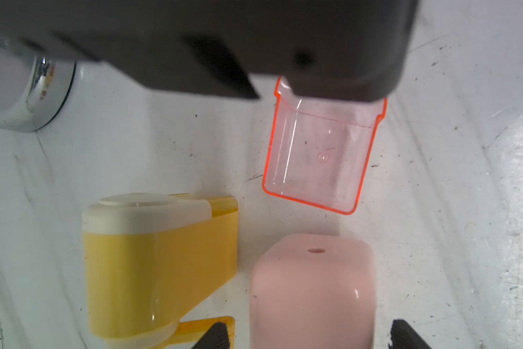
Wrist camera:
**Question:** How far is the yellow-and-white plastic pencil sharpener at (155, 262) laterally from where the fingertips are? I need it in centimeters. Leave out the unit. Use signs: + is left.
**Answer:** 6.9

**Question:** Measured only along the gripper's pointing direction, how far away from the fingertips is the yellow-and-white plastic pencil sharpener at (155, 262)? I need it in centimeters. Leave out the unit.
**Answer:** 2.8

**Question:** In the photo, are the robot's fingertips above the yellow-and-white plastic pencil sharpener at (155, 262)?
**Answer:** no

